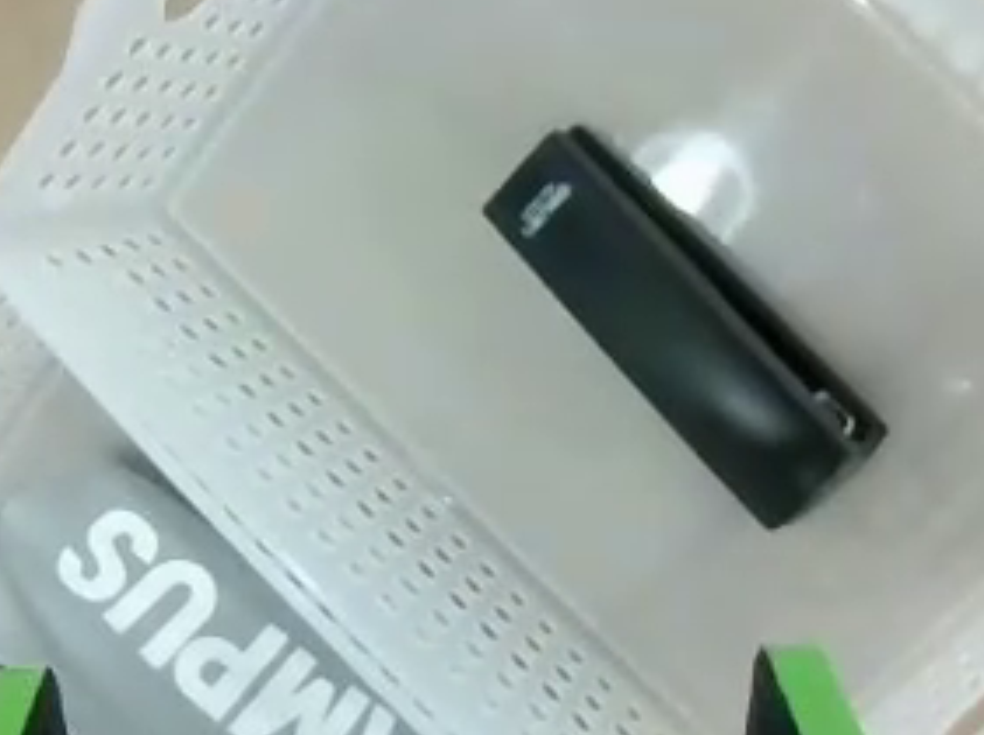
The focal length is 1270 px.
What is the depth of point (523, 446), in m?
0.364
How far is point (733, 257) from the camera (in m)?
0.334
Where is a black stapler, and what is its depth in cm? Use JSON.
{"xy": [688, 327], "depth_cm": 29.7}
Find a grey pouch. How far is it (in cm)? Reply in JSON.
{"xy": [250, 715], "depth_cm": 36.0}
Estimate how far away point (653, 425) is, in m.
0.349
